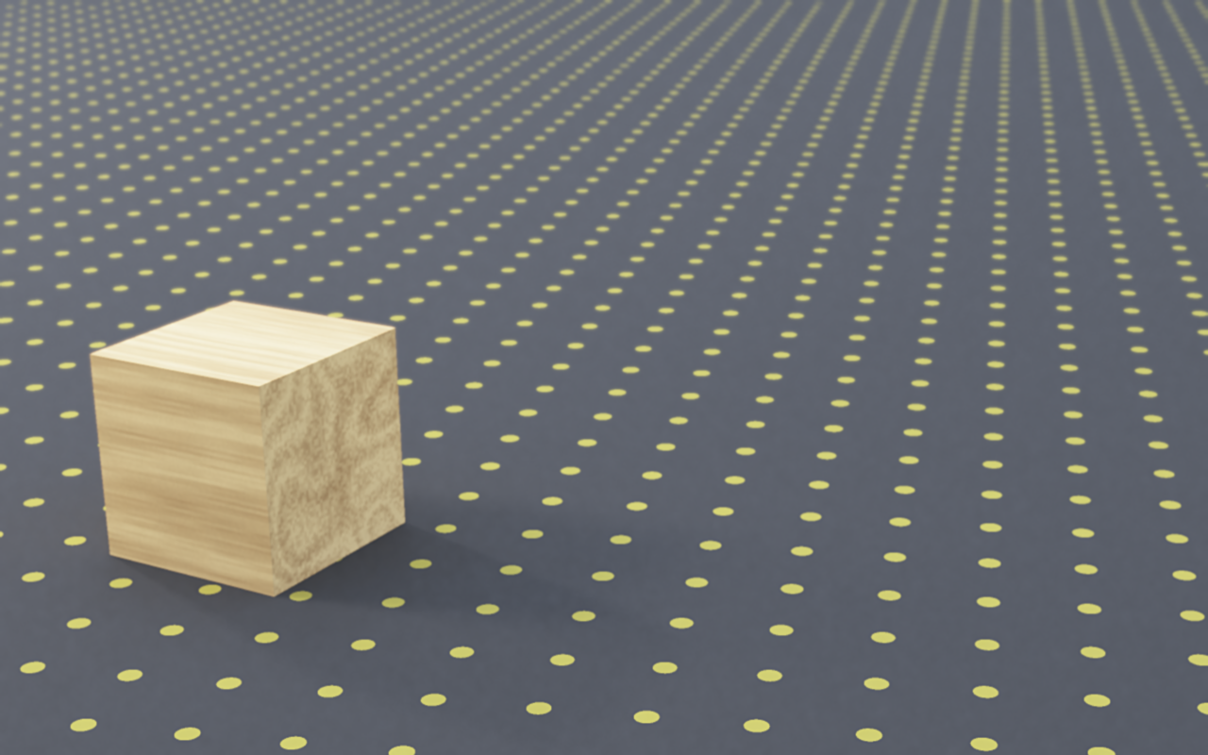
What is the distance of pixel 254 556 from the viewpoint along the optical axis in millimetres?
362

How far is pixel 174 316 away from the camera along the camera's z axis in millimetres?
540

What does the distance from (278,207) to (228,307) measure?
0.888 feet

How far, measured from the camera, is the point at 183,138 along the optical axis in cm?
78.1

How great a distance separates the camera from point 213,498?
363 millimetres

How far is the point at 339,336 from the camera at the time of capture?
0.378 meters

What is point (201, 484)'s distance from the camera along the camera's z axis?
14.33 inches

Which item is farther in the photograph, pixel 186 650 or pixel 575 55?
pixel 575 55

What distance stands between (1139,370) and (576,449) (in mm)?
147

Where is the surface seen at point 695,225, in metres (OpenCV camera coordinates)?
(0.029, -0.049, 0.631)

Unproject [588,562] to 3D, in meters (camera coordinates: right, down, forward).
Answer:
(-0.003, 0.035, 0.375)

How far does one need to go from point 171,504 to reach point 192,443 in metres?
0.015

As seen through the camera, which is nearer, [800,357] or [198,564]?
[198,564]

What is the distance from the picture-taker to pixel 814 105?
82.9 cm

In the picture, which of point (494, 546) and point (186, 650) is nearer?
point (186, 650)

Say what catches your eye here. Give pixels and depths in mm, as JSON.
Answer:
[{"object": "cube", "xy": [249, 444], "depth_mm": 355}]

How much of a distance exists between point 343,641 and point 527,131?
463mm

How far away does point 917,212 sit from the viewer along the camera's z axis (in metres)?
0.642
